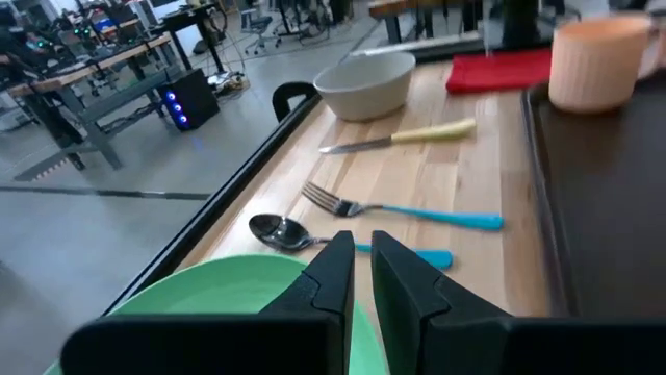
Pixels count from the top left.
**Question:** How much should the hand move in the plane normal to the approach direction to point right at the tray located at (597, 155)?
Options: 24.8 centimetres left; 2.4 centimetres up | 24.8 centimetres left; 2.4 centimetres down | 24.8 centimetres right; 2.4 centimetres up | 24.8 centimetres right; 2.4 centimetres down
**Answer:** 24.8 centimetres right; 2.4 centimetres down

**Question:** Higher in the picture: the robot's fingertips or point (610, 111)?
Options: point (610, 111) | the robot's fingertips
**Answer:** point (610, 111)

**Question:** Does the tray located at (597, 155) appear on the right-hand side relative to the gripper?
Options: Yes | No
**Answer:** Yes

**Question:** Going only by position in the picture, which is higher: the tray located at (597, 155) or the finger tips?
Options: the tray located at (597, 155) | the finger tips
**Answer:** the tray located at (597, 155)

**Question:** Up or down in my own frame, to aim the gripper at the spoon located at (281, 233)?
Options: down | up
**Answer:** down

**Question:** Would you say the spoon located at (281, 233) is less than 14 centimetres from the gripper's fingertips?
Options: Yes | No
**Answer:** No

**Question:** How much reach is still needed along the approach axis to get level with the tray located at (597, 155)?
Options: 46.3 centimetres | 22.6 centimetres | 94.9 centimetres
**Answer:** 22.6 centimetres

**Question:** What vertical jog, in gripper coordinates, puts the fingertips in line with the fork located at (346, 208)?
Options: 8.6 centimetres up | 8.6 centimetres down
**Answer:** 8.6 centimetres down

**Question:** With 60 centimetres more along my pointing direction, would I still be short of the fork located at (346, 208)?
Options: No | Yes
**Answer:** No

